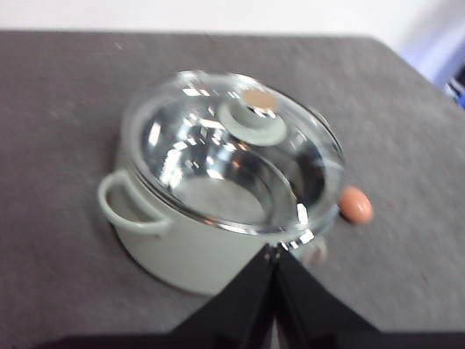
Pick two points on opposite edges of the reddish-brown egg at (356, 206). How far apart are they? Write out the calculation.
Actual span ≈ 5.1 cm
Edges: (356, 188), (356, 222)
Span in the image = 222 - 188 = 34 px
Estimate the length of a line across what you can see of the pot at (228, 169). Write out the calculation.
Actual span ≈ 21.8 cm
Edges: (119, 148), (331, 223)
Span in the image = sqrt((331 - 119)^2 + (223 - 148)^2) = 225 px
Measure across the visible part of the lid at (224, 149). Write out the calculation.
Actual span ≈ 23.6 cm
Edges: (123, 131), (342, 172)
Span in the image = sqrt((342 - 123)^2 + (172 - 131)^2) = 223 px
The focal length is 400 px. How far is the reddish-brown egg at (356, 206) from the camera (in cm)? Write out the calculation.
Depth = focal length * actual span / span in the image = 400 * 5.1 / 34 = 60.0 cm
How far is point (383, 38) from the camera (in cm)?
119.7
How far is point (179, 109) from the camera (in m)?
0.457
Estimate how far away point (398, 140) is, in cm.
79.2
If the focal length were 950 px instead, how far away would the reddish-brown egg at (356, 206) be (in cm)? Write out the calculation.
Depth = focal length * actual span / span in the image = 950 * 5.1 / 34 = 142.5 cm
